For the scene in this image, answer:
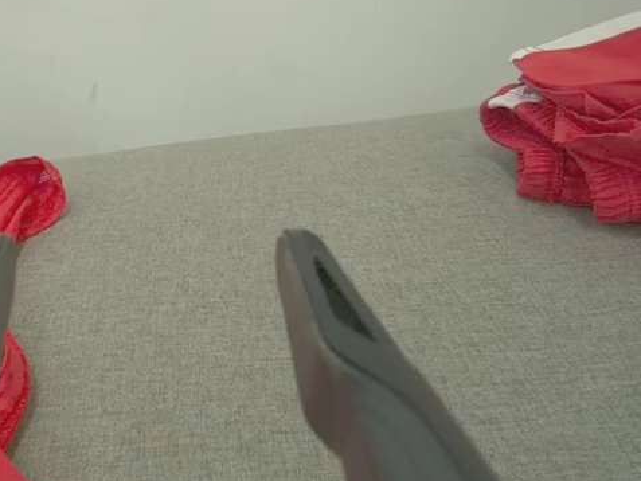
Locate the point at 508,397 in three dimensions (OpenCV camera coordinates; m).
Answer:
(0.064, 0.054, 0.259)

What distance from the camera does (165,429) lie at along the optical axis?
24.0 cm

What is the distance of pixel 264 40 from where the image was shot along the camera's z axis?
1.970 ft

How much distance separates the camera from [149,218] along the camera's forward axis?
1.182ft

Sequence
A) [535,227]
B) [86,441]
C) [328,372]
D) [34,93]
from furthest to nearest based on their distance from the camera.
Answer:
[34,93]
[535,227]
[86,441]
[328,372]

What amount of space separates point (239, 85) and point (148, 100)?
89 millimetres

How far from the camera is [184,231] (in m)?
0.346

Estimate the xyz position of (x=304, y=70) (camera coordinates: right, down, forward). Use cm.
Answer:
(-1.5, -15.9, 62.2)

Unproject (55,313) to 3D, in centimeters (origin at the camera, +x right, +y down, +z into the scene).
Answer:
(-11.9, 3.4, 28.8)

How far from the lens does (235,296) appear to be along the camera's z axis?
0.982 ft

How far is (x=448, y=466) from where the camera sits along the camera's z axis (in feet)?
0.244

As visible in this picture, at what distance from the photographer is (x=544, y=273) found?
1.038 feet

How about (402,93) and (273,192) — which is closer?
(273,192)

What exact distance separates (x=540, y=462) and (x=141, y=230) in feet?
0.694

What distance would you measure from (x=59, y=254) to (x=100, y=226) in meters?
0.032

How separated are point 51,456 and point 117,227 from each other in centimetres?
15.1

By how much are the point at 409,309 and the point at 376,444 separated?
21.8 centimetres

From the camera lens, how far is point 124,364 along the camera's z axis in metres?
0.264

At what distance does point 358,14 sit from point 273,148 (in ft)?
0.730

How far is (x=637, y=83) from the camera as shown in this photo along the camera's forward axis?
1.020 ft

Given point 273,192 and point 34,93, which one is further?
point 34,93

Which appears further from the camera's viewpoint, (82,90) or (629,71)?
(82,90)

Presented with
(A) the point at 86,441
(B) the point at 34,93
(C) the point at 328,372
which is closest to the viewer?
(C) the point at 328,372
